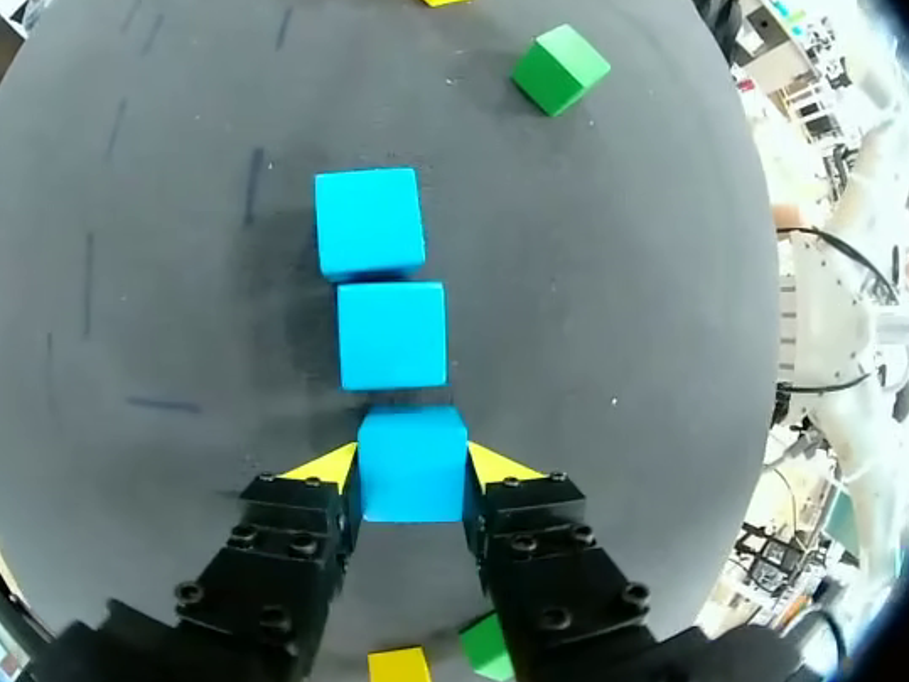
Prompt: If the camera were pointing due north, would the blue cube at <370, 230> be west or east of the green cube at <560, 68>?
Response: west

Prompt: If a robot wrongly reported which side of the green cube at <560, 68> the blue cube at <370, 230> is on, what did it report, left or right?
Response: right

